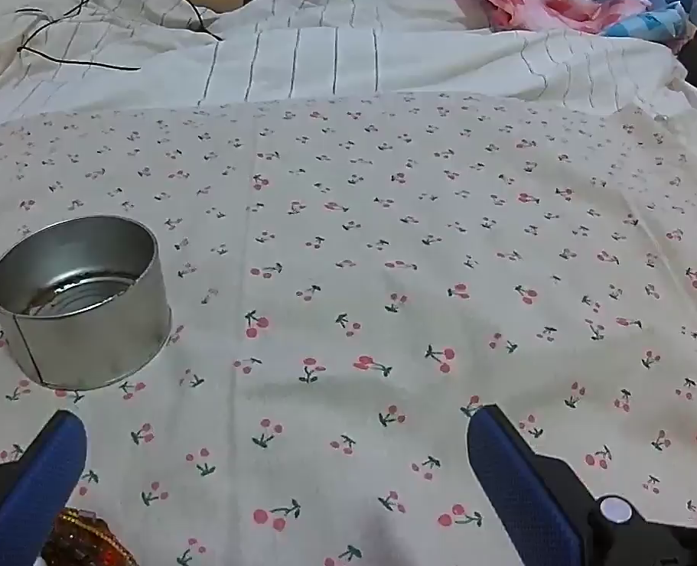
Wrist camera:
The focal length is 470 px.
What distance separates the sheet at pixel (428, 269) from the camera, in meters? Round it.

~0.28 meters

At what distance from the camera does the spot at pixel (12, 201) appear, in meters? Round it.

~0.32 meters

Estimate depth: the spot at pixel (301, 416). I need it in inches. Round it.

~8 inches

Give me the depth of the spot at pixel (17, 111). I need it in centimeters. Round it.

~50 centimeters

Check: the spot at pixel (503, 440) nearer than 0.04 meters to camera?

no

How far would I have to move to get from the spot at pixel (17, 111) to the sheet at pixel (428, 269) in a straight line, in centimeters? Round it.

~59 centimeters

